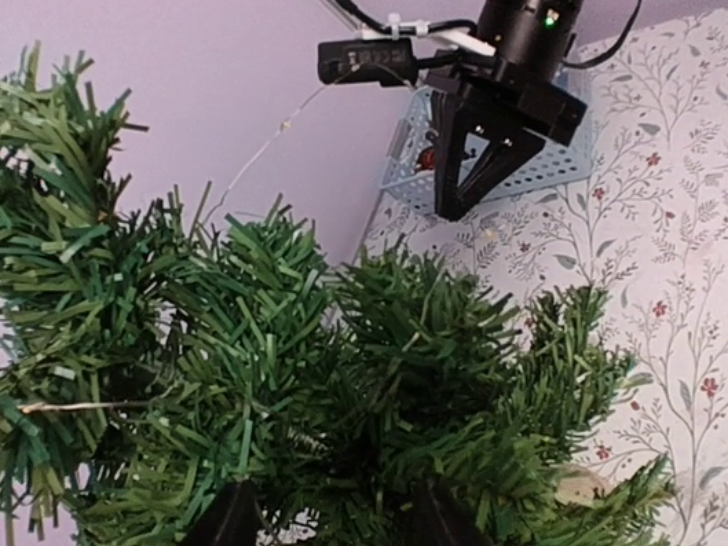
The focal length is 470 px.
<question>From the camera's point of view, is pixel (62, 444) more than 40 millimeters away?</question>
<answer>Yes.</answer>
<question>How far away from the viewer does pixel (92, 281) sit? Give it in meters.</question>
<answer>0.096</answer>
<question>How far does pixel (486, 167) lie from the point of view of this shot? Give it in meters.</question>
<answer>0.282</answer>
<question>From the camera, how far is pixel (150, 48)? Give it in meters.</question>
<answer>0.551</answer>
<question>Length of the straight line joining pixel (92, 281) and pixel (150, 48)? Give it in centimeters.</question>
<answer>59.8</answer>
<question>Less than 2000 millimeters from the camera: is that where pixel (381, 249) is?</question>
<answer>Yes.</answer>
